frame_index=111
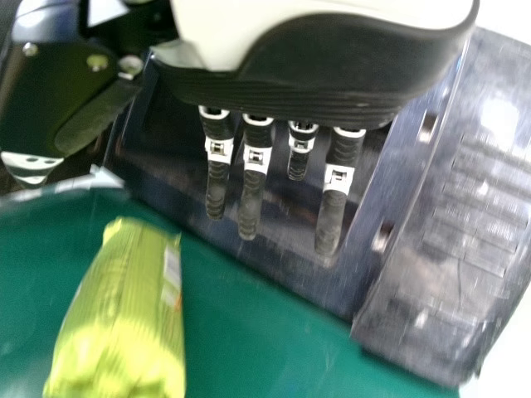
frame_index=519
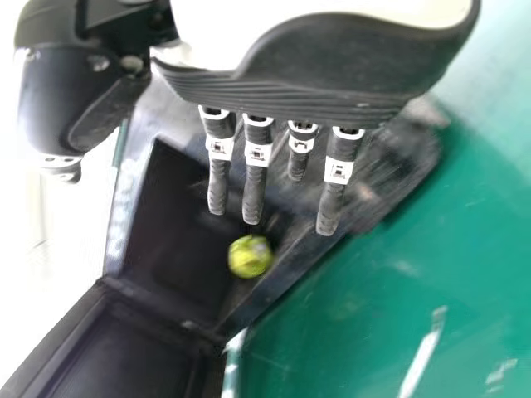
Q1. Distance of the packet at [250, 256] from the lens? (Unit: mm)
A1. approx. 406 millimetres

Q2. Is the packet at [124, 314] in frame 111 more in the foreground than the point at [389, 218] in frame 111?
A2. yes

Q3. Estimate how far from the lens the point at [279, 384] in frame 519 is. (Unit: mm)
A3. approx. 298 millimetres

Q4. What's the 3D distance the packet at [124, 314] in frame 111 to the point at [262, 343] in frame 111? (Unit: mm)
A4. approx. 117 millimetres

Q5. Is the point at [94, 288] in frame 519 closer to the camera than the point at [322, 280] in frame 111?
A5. no

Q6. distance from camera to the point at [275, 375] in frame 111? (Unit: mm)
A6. approx. 178 millimetres

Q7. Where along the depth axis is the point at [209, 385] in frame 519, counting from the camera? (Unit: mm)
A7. approx. 389 millimetres

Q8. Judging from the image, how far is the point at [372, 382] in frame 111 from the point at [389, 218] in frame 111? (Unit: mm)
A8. approx. 120 millimetres

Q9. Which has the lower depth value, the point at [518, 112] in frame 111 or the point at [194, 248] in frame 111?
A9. the point at [518, 112] in frame 111

